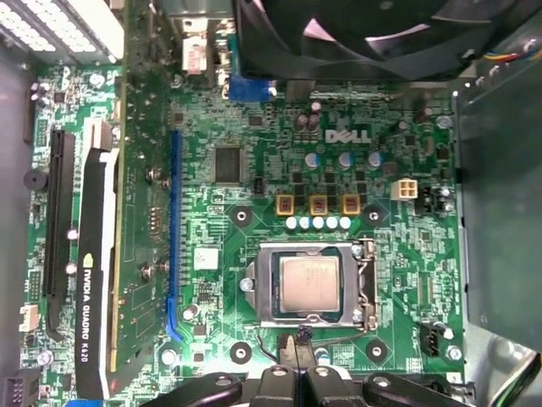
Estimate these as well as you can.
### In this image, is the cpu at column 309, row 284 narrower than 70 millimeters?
Yes.

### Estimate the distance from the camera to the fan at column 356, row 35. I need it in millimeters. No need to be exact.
115

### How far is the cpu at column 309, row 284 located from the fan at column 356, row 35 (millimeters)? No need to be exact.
122

